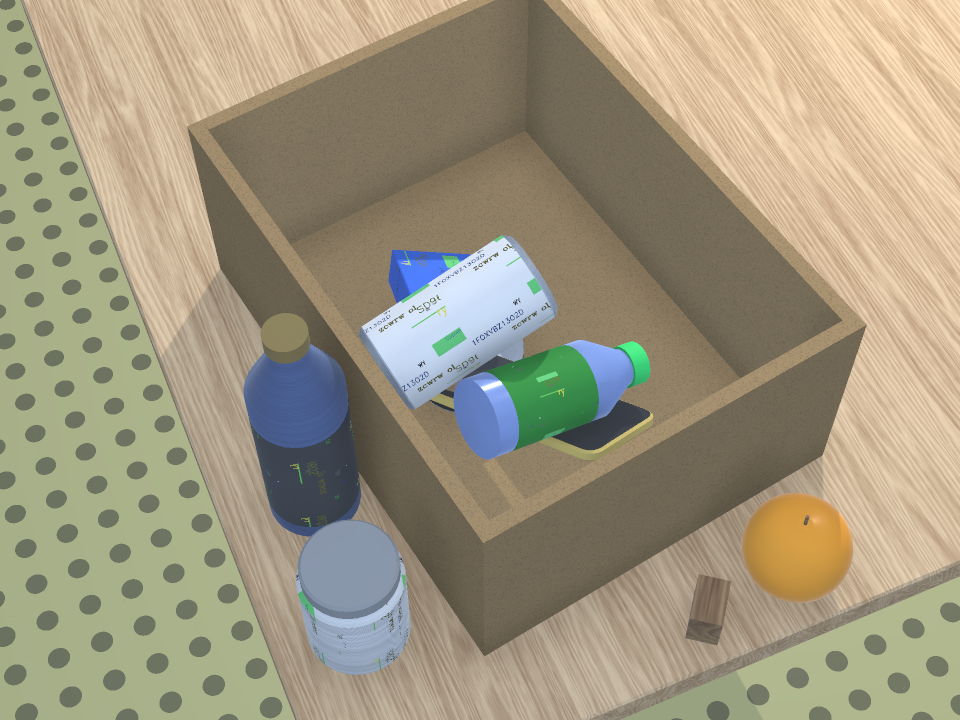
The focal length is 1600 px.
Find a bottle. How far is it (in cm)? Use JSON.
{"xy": [302, 429], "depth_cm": 103.8}
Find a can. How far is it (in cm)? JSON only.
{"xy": [459, 321], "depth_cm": 104.2}
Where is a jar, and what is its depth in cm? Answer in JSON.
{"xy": [353, 597], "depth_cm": 102.0}
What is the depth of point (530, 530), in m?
0.99
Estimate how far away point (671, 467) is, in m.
1.04
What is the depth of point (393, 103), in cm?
124.8
